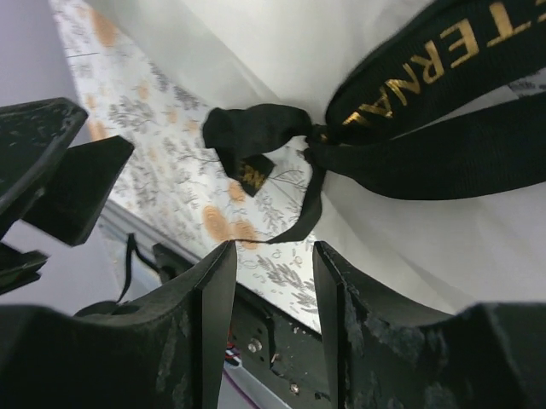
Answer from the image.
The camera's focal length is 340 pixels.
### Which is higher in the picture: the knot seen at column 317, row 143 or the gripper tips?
the knot seen at column 317, row 143

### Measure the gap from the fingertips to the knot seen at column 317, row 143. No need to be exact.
about 0.05 m

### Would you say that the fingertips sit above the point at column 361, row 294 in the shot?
yes

